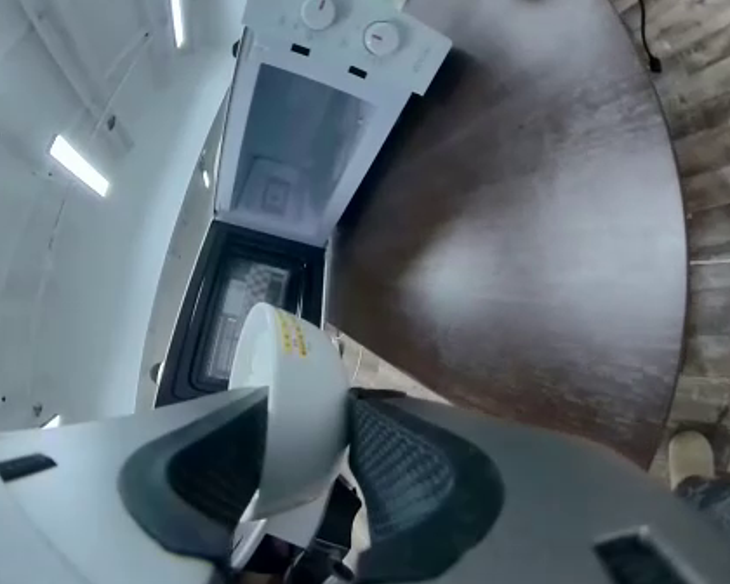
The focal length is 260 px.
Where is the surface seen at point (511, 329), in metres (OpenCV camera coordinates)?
(0.100, 0.027, 0.175)

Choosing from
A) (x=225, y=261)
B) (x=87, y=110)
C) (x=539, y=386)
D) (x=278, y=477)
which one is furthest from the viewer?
(x=87, y=110)

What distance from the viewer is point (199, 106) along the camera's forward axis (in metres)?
2.976

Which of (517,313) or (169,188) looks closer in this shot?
(517,313)

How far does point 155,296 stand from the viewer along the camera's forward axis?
9.611 feet

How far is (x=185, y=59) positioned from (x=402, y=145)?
17.017 ft

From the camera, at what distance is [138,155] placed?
2.525m

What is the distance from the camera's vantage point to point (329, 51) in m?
0.239

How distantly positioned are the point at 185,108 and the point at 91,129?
5.170 feet

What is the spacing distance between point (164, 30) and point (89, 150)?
2.350 meters

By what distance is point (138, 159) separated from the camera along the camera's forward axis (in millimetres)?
2531

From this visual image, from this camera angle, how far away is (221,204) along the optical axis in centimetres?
41.1

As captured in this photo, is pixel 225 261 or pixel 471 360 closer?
pixel 471 360

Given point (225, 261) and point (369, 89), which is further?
point (225, 261)

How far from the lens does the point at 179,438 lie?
0.054 m

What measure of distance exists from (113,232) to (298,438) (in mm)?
4129

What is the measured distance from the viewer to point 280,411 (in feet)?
0.307

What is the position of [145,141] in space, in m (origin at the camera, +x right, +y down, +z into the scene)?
(-3.111, -2.135, 2.552)

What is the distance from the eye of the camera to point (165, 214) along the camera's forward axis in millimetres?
2878

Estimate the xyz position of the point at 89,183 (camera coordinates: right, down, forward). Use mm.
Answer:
(-2866, -1082, 1672)

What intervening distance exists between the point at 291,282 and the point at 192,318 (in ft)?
0.619

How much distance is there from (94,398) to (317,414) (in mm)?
4715

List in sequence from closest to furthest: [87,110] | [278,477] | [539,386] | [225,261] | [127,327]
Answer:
[278,477]
[539,386]
[225,261]
[87,110]
[127,327]
